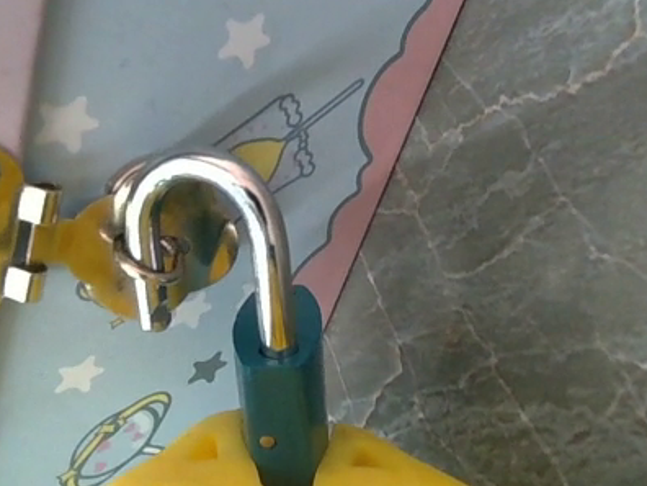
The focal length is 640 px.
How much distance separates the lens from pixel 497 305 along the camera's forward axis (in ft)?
0.300

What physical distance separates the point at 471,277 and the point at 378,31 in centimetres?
3.8

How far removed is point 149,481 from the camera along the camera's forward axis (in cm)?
7.4

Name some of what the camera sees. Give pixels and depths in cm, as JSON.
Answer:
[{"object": "pastel tin", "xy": [182, 15], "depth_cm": 7.1}, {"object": "teal padlock", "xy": [276, 388], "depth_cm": 7.6}]

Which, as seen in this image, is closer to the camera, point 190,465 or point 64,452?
point 190,465

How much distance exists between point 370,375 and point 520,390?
0.096 feet

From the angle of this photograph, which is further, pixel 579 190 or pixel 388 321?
pixel 388 321

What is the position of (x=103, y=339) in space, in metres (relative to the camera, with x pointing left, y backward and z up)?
(0.031, -0.091, -0.014)

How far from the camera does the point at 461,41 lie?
3.76 inches

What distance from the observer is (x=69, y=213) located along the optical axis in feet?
0.251

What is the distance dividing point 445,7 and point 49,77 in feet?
0.186

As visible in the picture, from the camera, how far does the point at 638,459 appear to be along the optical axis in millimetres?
77

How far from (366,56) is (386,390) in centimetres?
5.4

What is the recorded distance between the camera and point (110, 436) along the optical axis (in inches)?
4.06

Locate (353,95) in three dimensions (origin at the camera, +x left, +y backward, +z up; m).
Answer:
(-0.004, -0.092, 0.021)

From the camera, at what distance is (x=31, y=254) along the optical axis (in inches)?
2.87

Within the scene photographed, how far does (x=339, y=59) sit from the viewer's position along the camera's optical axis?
0.287ft

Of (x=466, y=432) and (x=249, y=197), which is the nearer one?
(x=249, y=197)
